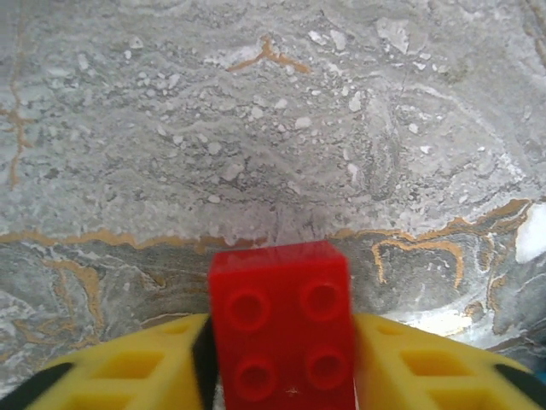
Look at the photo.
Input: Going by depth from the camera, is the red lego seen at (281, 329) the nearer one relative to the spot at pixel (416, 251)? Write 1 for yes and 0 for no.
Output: 1
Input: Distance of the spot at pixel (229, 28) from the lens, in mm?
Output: Around 86 millimeters
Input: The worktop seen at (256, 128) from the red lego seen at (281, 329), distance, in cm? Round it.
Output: Around 5 centimeters
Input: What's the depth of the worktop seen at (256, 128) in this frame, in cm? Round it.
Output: Around 9 centimeters
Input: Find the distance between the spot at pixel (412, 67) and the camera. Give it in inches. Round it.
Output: Around 4 inches
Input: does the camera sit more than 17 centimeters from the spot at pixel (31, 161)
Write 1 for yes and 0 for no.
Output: 0
